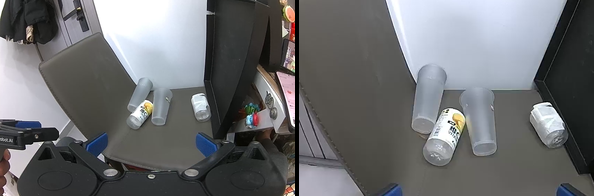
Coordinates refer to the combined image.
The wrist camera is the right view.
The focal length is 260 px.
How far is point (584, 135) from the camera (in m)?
0.583
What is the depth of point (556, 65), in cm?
70.8
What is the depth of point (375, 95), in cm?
44.7
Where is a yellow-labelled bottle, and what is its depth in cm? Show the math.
Location: (445, 136)
Edges: (432, 131), (457, 143)
Apparent size = sqrt((457 - 432)**2 + (143 - 131)**2) = 28 px
True size ~ 5.9 cm
Depth = focal length * true size / apparent size = 260 * 5.9 / 28 = 54.8 cm
